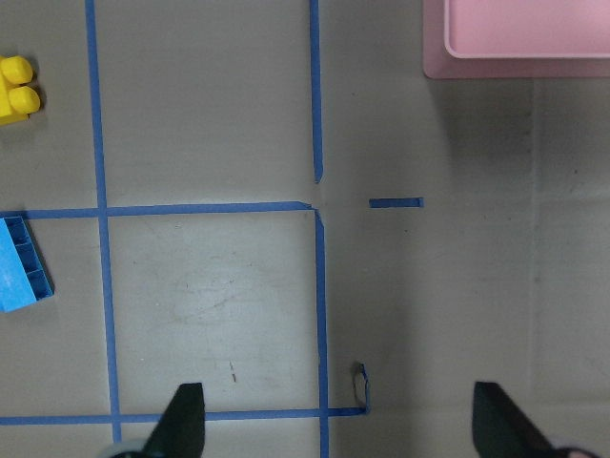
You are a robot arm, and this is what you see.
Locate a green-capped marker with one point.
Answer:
no green-capped marker visible
Check whether the camera can see a yellow block. Write 1 for yes and 0 for no.
Answer:
1
How far is the surface at (468,78) located from the surface at (192,326)?
Answer:
about 411 millimeters
Are the camera and the surface at (205,260) more than 1000 millimeters apart? Write 1 for yes and 0 for no.
Answer:
0
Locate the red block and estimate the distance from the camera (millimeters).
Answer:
not in the image
